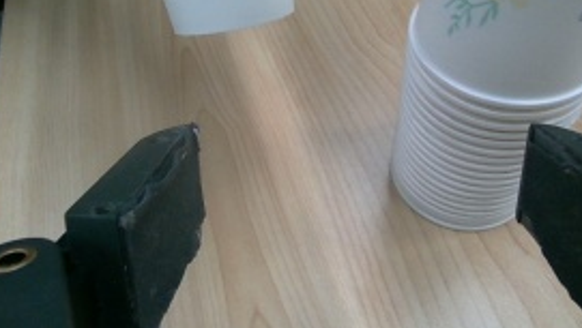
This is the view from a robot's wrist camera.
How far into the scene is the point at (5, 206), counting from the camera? 0.260 m.
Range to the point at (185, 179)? 0.085 m.
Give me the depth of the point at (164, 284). 0.079 m.
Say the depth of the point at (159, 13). 0.340 m.
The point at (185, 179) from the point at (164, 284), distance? 0.018 m.
